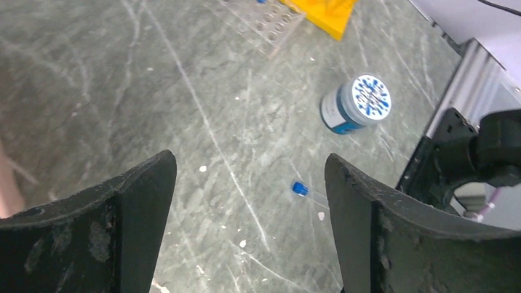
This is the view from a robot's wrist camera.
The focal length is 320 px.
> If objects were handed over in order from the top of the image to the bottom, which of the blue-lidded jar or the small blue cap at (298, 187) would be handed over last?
the small blue cap
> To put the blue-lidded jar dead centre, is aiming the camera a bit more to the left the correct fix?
no
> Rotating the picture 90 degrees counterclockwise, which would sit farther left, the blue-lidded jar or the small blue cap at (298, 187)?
the blue-lidded jar
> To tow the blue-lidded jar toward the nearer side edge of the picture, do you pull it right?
yes
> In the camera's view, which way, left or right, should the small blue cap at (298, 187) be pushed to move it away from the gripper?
right
